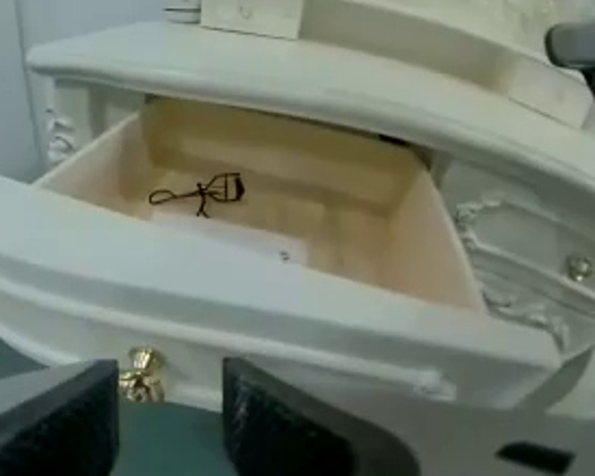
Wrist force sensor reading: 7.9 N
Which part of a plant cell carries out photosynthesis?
The chloroplast
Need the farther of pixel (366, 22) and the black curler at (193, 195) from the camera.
pixel (366, 22)
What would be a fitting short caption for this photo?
Robot gripper at an ornate white dresser
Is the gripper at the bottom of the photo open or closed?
Open
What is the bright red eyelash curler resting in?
The eyelash curler is actually black, not red, and it rests in a drawer.
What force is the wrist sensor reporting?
The wrist sensor is reporting a force of 7.9 N.
